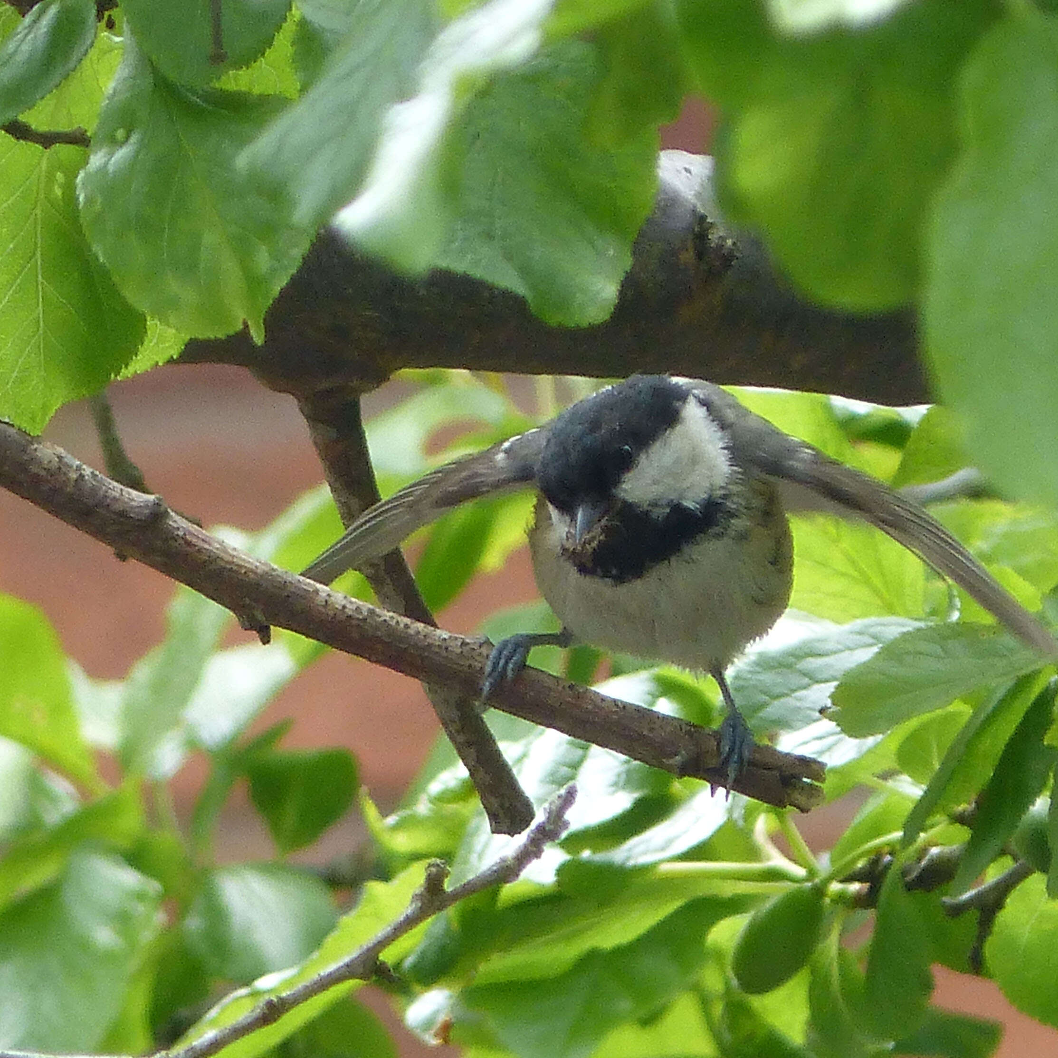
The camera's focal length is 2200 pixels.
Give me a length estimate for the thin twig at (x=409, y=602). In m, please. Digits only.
0.061

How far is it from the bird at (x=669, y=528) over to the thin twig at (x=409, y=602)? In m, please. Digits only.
0.068

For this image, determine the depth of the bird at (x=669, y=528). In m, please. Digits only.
0.357

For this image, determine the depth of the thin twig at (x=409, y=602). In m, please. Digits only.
0.301

